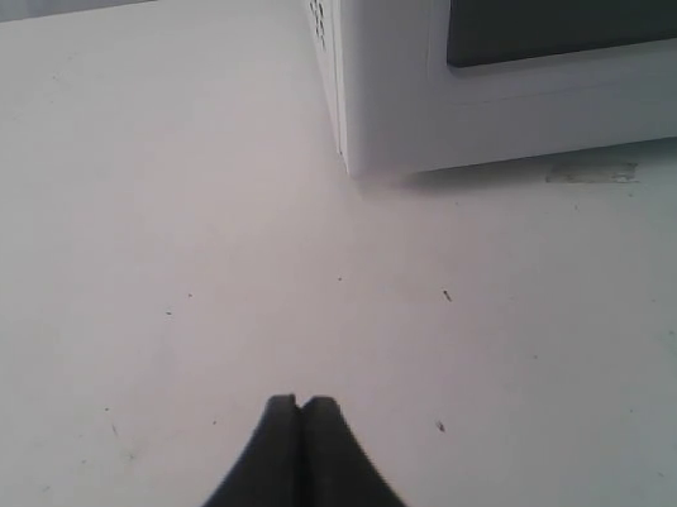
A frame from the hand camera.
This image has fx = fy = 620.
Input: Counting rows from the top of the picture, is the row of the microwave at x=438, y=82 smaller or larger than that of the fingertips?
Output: smaller
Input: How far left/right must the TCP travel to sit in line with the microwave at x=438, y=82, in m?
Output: right 0.073 meters
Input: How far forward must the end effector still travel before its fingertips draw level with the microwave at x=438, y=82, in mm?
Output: 239 millimeters
